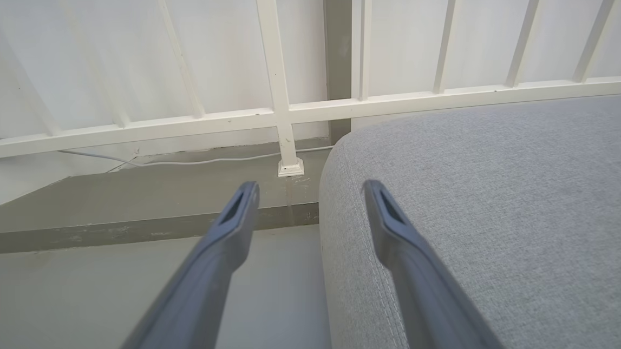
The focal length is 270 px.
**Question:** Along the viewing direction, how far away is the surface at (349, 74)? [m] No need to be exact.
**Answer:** 0.78

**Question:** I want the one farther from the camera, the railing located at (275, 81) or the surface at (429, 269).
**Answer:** railing located at (275, 81)

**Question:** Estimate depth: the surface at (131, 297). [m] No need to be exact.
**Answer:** 0.54

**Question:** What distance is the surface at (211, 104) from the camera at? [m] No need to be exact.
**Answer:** 0.86

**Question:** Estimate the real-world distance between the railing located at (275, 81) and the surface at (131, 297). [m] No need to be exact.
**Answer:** 0.56

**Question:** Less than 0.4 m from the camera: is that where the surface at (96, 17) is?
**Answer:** nope

